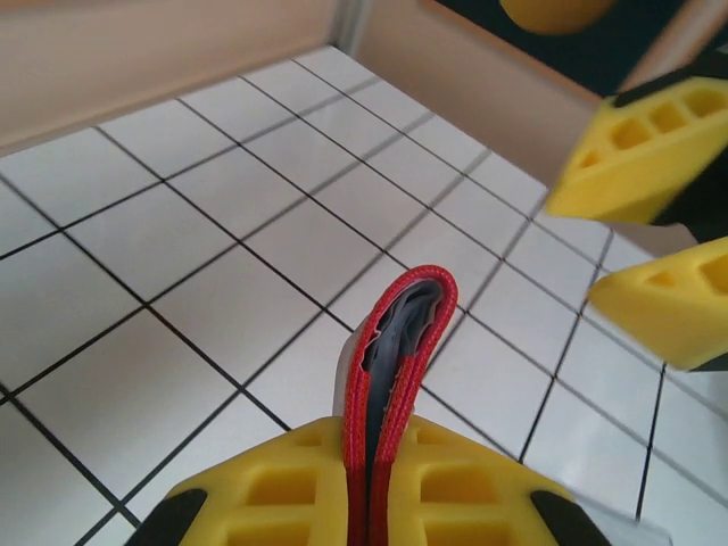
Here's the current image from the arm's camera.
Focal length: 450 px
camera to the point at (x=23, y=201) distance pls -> 36.6 cm
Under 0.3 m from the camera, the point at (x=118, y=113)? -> nope
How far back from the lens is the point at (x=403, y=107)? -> 64.4 cm
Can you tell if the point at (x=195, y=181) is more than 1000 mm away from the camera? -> nope
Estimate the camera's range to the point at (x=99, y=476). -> 26.7 cm
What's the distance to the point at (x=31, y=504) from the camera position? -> 25.0 cm
